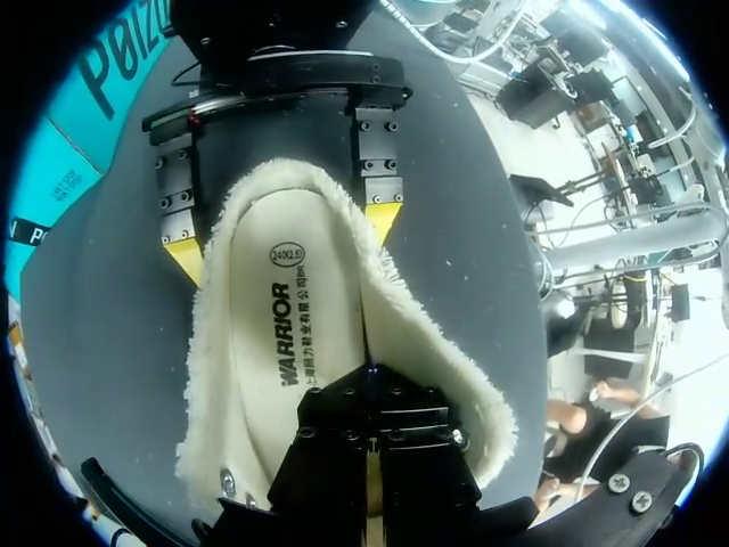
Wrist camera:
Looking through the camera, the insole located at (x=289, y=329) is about 11.1 centimeters away.
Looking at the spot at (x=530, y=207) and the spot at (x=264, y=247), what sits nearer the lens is the spot at (x=264, y=247).
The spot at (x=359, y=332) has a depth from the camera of 11.5 centimeters.
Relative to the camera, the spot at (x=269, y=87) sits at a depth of 7.0 centimeters.
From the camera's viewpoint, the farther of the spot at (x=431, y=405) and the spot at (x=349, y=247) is the spot at (x=349, y=247).
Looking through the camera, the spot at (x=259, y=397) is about 10.4 centimeters away.
